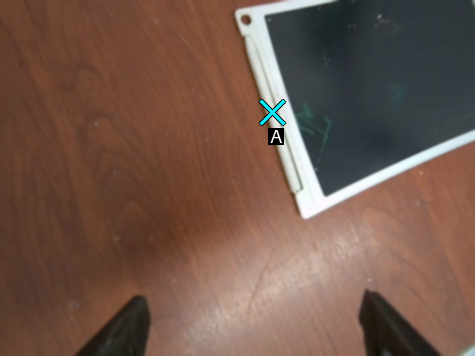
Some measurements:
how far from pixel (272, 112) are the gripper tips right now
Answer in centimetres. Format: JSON {"value_cm": 13.6}
